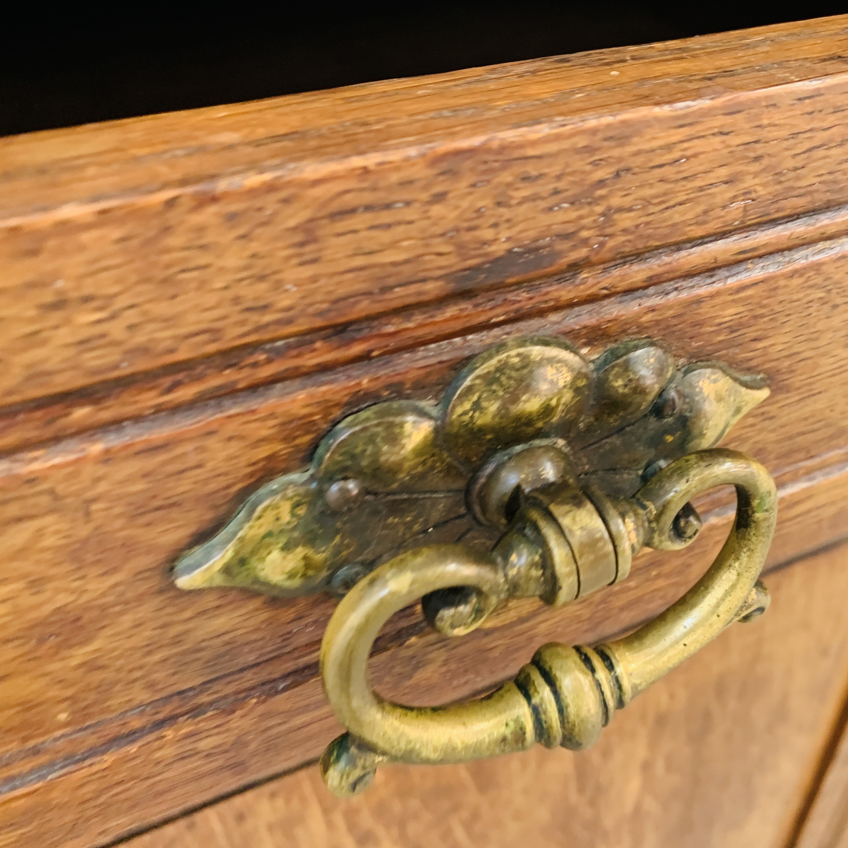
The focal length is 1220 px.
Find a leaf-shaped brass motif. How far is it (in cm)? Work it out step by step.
Location: (456, 459)
Edge pixels: (175, 565), (756, 381)
Size in the image = √((756 - 175)² + (565 - 381)²) = 609 px
Real size ≈ 9.5 cm
Distance from the camera = focal length · real size / size in the image = 1220 · 9.5 / 609 = 19.0 cm
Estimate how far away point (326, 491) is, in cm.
18.2
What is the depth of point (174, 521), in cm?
17.6
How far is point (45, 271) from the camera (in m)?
0.148
